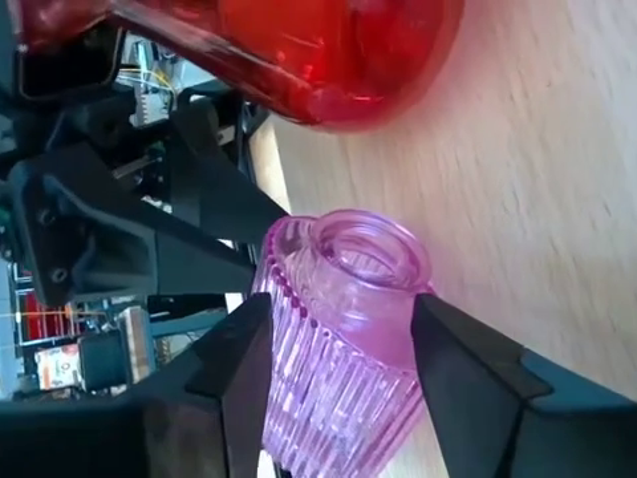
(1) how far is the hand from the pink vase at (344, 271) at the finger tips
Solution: Roughly 1.3 centimeters.
